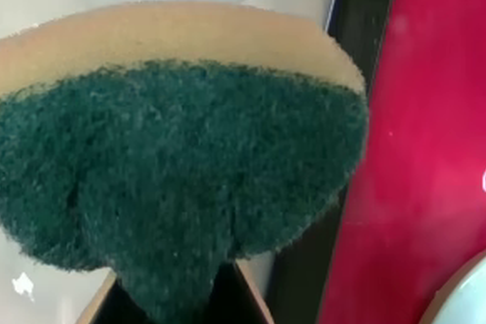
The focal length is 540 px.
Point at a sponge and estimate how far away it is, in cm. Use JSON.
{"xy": [157, 121], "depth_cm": 6.5}
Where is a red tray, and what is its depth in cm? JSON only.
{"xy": [458, 187], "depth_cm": 25.6}
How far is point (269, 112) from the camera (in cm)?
6.7
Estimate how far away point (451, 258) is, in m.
0.255
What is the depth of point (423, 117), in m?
0.253
